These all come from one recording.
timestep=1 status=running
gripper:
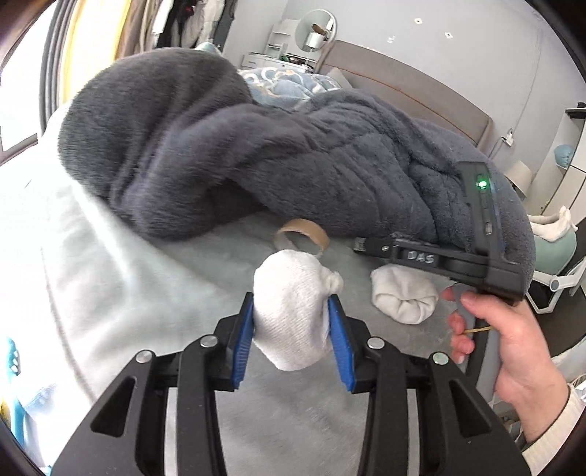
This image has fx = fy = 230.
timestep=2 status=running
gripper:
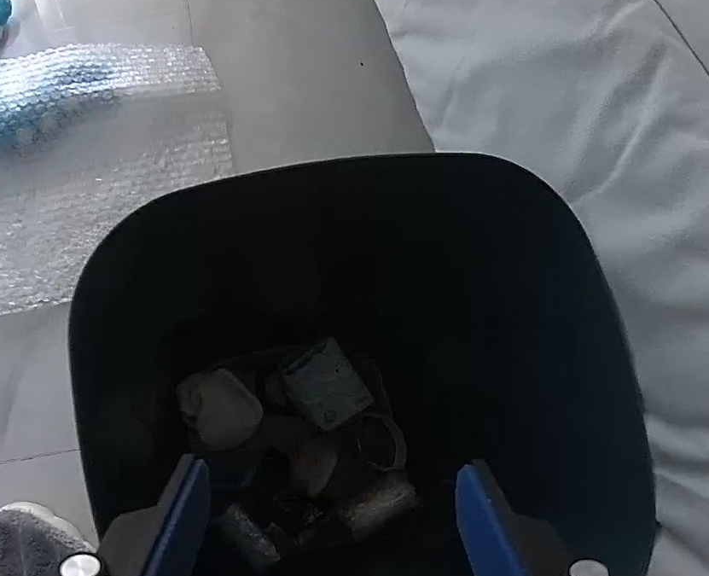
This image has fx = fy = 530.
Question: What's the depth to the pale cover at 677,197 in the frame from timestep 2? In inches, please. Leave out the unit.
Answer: 7.0

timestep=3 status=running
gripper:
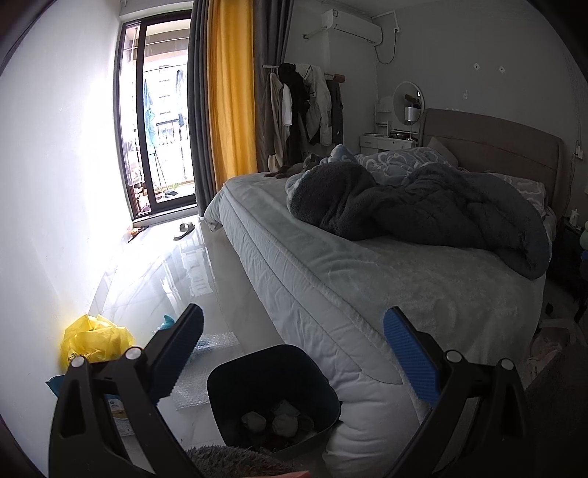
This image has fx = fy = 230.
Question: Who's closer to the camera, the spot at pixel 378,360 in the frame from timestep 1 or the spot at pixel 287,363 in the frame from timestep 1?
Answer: spot at pixel 378,360 in the frame from timestep 1

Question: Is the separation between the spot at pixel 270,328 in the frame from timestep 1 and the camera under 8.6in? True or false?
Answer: true

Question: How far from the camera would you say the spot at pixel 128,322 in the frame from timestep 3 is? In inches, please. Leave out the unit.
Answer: 32.5

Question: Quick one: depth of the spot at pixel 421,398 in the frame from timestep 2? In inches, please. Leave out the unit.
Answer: 16.3

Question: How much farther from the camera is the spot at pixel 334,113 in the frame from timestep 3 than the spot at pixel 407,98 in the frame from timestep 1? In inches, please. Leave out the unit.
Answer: 25.3

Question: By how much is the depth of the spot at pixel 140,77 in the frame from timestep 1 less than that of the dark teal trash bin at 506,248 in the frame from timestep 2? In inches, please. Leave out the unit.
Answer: 5.3

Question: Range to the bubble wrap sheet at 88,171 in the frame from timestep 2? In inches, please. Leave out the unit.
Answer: 18.1

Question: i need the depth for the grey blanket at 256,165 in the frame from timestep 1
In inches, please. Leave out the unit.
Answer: 6.7

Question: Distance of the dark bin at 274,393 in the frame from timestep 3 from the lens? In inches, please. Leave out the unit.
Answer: 20.4

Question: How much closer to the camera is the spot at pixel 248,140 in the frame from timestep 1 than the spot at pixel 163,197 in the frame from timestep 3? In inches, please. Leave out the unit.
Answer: 75.3

